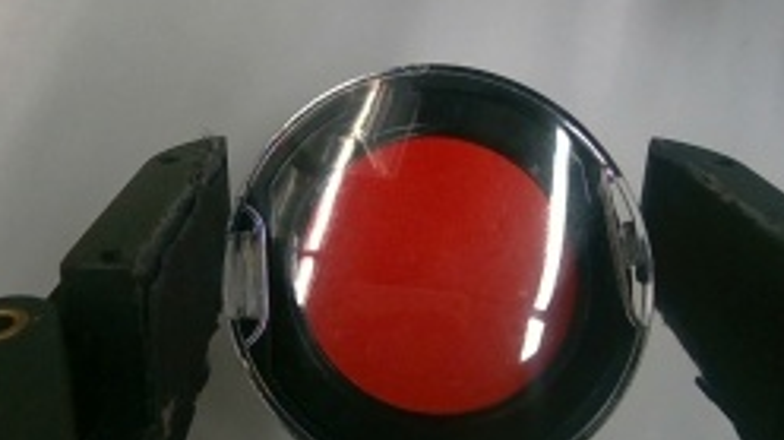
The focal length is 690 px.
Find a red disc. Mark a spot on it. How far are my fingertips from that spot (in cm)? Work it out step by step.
Where the fingertips would meet: pixel (434, 188), depth ≈ 11.4 cm
Red disc: pixel (437, 276), depth ≈ 8.4 cm
Forward = object depth - fingertip depth = 8.4 - 11.4 = -3.0 cm
Right of the fingertips ≈ -0.2 cm
Down from the fingertips ≈ 0.9 cm
Distance = sqrt(forward^2 + right^2 + down^2) = sqrt((-3.0)^2 + (-0.2)^2 + 0.9^2) = 3.1 cm
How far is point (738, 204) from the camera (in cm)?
7.8
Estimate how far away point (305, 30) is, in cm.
18.3
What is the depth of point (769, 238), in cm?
7.2
